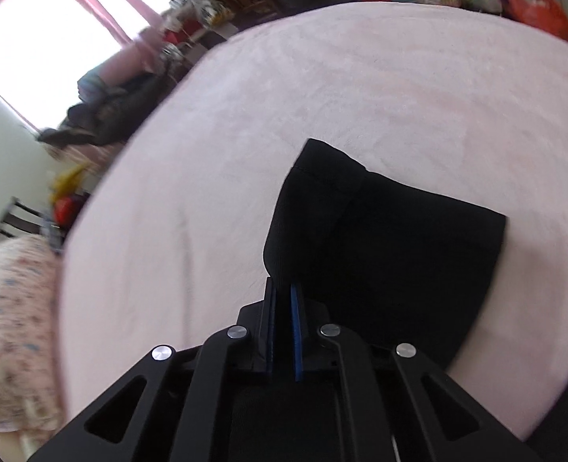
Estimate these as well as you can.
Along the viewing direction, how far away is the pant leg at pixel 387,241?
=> 13.4 centimeters
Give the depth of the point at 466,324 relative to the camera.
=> 9.5 centimeters
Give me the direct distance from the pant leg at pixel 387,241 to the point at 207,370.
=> 11.6 centimeters
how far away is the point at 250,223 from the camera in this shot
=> 22.1 centimeters
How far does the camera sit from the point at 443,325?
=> 10.1 centimeters
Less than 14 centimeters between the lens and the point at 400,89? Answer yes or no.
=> no
